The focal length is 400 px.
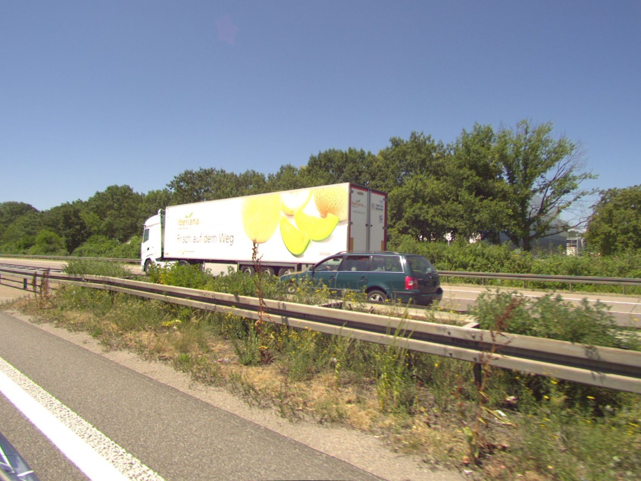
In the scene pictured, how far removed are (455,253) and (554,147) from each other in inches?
1319

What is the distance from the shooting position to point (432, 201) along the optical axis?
1517cm

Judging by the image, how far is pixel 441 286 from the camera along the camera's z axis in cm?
805

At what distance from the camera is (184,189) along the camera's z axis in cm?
6605

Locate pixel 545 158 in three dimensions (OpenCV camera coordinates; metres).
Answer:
(20.33, -7.20, 36.73)

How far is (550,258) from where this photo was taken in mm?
22913

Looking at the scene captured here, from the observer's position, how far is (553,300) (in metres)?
3.31

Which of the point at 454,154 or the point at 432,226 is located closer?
the point at 432,226

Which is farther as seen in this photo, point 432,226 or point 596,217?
point 596,217

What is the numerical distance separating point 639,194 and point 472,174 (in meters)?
24.7

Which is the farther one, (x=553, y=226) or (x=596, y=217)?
(x=596, y=217)

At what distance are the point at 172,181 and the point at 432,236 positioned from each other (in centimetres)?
6098

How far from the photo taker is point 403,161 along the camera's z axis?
42.6 meters

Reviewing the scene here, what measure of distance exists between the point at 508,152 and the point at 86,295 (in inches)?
1307

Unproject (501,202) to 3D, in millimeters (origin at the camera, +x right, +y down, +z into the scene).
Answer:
(14576, -3004, 32643)

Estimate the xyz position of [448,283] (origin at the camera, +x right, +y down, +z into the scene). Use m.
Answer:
(2.54, 0.82, 7.99)

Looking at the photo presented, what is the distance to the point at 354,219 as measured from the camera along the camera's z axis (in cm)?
1427

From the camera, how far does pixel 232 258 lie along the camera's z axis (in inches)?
745

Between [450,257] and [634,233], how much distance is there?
4944 cm

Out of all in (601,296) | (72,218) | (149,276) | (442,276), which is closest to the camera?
(601,296)

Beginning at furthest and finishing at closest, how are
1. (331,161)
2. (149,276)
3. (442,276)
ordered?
1. (331,161)
2. (149,276)
3. (442,276)

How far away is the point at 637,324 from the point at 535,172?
28.5 metres

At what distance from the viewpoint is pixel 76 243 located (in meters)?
68.6
